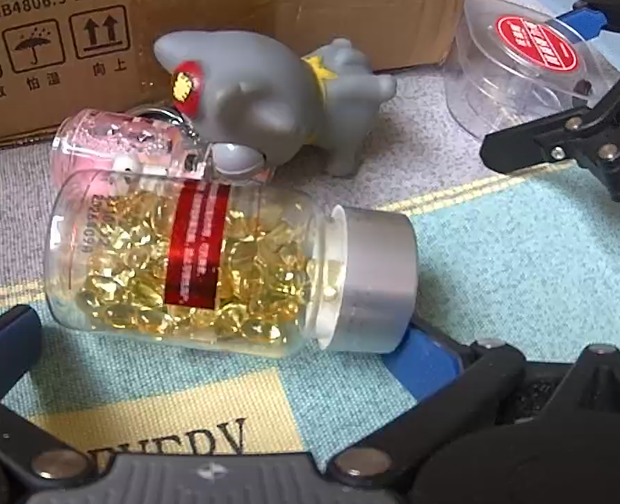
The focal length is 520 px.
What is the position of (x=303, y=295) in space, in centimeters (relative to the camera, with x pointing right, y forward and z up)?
(-0.1, 12.6, -1.1)

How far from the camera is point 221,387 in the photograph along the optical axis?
0.143 meters

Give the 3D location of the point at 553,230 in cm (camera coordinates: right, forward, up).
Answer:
(10.2, 19.9, 0.6)

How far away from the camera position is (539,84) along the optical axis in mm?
193

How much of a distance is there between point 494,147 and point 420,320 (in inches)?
4.04

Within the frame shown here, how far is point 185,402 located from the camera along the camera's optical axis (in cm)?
13.9

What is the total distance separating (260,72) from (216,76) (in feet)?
0.042

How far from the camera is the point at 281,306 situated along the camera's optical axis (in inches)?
4.93

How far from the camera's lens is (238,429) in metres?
0.137

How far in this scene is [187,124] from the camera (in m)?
0.159

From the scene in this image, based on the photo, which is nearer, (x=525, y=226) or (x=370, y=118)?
(x=370, y=118)

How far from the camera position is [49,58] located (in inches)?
6.09

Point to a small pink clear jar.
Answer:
[118, 144]

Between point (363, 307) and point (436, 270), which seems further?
point (436, 270)

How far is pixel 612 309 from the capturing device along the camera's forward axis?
0.594 ft

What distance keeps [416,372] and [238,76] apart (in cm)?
9.4

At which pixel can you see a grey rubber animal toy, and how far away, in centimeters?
[260,110], 14.1 centimeters

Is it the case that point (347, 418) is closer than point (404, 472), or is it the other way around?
point (404, 472)

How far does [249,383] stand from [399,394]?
0.045 metres

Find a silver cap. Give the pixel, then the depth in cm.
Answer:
(376,281), 12.6 cm
